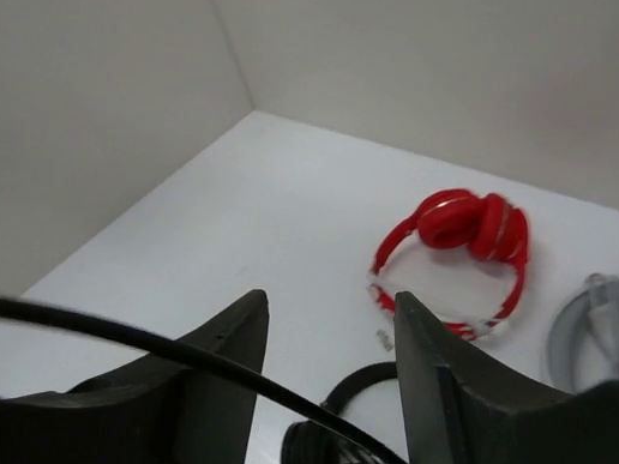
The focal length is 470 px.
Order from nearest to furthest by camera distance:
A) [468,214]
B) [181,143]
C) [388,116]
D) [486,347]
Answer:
[486,347] < [468,214] < [388,116] < [181,143]

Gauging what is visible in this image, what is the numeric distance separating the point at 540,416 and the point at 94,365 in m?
0.678

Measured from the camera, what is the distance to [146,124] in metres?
0.828

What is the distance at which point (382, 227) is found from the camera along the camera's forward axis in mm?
658

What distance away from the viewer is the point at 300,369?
53.8 cm

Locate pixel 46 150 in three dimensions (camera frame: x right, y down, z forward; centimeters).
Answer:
(-38.8, -12.0, 72.6)

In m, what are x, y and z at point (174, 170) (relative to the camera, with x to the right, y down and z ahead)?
(-0.249, -0.113, 0.898)

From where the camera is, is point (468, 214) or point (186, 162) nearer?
point (468, 214)

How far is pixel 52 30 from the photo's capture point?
2.241 feet

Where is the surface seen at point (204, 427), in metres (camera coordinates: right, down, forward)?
(-0.019, 0.036, 0.087)

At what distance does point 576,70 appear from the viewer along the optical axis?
0.490 meters

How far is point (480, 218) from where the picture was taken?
21.01 inches

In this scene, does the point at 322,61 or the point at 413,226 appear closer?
the point at 413,226

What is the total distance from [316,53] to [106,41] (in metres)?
0.317

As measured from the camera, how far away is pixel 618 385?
31 mm

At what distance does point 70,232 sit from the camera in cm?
79.0

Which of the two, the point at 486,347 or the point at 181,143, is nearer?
the point at 486,347

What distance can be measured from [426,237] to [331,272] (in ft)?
0.447

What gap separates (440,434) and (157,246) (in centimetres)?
73.4

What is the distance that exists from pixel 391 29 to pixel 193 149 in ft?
1.482

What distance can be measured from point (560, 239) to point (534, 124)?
148mm

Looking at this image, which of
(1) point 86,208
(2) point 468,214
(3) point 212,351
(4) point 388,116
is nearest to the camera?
(3) point 212,351

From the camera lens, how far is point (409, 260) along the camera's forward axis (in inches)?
23.77
